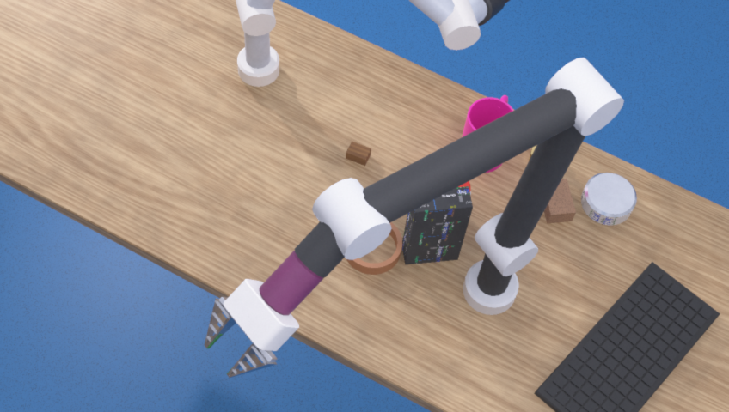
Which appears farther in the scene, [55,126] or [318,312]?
[55,126]

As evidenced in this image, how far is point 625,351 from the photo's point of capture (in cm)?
161.8

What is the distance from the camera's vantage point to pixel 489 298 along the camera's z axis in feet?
5.35

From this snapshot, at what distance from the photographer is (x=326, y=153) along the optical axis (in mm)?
1785

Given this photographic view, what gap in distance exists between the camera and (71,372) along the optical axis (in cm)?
256.3

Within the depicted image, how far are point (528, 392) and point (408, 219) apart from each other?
0.31m

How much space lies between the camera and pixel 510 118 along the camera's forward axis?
4.047 ft

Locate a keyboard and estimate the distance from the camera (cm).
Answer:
(630, 348), 162.1 cm

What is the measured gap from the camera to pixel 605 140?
9.779 ft

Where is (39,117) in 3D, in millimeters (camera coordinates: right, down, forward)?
(-543, -148, 1790)

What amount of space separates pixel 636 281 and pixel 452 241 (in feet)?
0.99

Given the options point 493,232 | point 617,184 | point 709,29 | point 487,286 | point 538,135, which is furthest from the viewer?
point 709,29

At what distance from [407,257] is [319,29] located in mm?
489

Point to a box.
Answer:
(560,205)

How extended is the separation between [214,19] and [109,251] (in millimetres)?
1005

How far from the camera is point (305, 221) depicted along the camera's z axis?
171.8 cm

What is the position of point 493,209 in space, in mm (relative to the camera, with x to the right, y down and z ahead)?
(209, 5, 1749)

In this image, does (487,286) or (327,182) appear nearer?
(487,286)

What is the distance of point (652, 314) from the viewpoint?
1651mm
